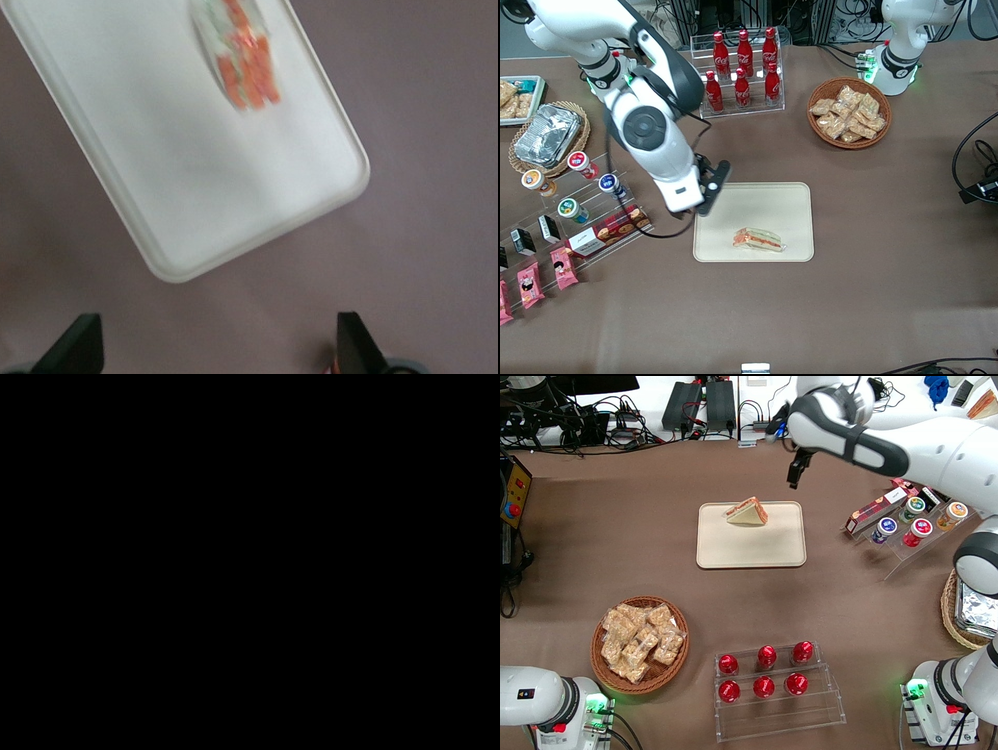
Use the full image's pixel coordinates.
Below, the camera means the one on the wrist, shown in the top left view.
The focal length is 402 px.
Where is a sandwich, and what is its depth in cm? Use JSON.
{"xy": [236, 43], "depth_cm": 41.1}
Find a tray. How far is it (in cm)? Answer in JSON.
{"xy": [142, 127], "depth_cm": 43.6}
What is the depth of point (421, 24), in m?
0.41
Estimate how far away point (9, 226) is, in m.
0.46
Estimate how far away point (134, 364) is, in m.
0.48
